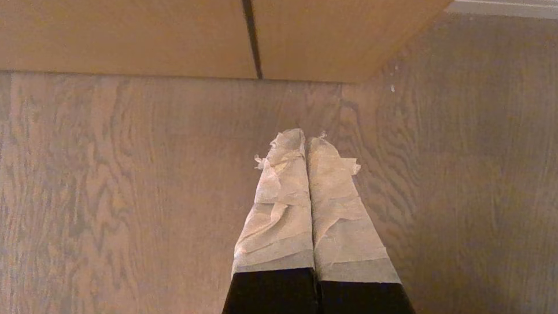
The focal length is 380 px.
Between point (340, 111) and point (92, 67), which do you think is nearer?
point (92, 67)

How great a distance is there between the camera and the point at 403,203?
589mm

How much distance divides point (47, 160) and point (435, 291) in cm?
63.9

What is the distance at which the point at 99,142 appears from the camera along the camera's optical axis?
575 millimetres

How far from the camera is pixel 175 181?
578mm

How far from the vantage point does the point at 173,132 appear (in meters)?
0.578

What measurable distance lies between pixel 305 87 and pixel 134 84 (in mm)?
265

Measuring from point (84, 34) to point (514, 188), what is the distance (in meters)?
0.631

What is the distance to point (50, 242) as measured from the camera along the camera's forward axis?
572 mm

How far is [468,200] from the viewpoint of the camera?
1.942ft

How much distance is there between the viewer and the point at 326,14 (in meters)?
0.312

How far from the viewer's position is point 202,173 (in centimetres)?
57.9

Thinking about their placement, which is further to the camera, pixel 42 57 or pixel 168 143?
pixel 168 143

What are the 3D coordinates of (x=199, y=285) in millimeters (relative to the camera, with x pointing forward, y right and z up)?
(578, -125, -200)

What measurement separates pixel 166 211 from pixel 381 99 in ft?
1.235

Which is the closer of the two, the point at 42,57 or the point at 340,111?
the point at 42,57

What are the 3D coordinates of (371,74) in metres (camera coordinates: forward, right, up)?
(0.507, 0.123, 0.111)

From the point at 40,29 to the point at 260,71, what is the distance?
0.845 feet

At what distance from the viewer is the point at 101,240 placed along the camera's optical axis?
1.883 feet

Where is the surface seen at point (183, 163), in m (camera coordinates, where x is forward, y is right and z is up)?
(0.579, -0.149, -0.010)

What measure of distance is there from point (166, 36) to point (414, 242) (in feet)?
1.520
